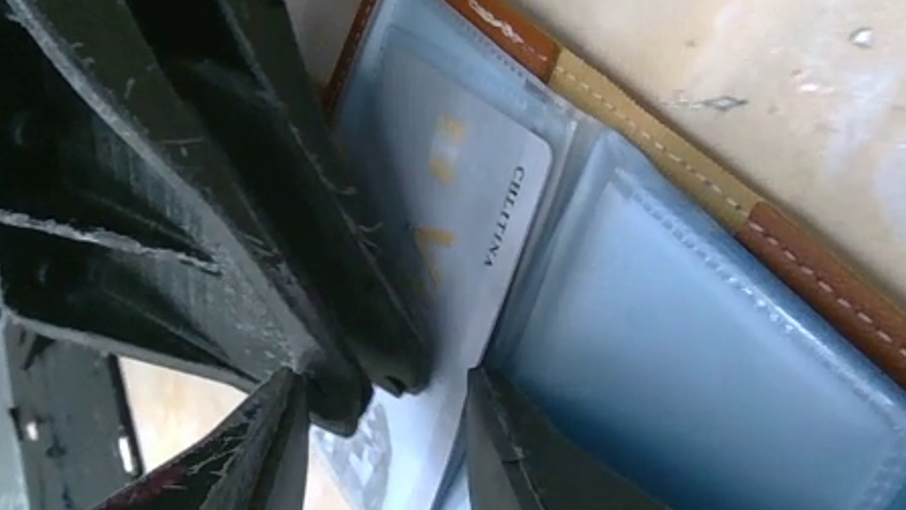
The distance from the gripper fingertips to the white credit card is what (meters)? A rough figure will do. 0.04 m
